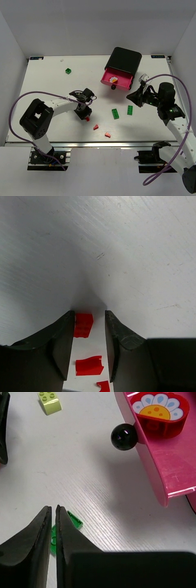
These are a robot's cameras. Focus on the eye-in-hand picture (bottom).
(1) Before grasping the lime-yellow block at (49, 401), does the gripper need to go left? Reply YES or NO.
Solution: YES
(2) how far is the lime-yellow block at (49, 401) in front of gripper along the direction its pointing
Answer in millimetres.
Solution: Approx. 333 mm
